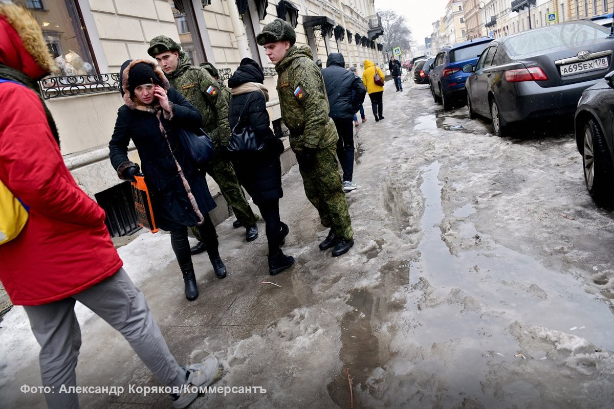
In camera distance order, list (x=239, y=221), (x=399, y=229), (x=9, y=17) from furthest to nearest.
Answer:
(x=239, y=221)
(x=399, y=229)
(x=9, y=17)

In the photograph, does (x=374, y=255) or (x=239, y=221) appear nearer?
(x=374, y=255)

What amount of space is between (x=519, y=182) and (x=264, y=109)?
9.82 feet

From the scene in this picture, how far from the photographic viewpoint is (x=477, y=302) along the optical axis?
2.56 m

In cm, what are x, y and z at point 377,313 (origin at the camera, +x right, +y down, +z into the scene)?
(47, 72, 270)

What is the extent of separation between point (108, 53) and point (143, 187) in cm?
391

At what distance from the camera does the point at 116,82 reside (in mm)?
5621

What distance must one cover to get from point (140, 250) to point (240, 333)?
2226 millimetres

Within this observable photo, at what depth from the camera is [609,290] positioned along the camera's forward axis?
96.3 inches

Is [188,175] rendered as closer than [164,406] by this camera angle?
No

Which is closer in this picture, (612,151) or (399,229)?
(612,151)

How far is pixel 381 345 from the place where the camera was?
238 cm

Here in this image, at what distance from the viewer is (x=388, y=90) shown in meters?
24.9

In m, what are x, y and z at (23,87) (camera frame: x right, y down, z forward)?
(-1.10, -0.46, 1.58)

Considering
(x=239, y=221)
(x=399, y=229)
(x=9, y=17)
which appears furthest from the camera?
(x=239, y=221)

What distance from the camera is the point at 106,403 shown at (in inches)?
93.1

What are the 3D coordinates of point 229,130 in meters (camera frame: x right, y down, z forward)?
(-0.80, -0.77, 4.18)

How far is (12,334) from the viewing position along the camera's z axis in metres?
3.15

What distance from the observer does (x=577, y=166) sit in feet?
15.2

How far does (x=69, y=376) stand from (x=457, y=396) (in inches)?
70.7

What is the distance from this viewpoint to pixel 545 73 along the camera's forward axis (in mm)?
5426

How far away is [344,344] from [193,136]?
75.6 inches

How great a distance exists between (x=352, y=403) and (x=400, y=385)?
0.85 feet
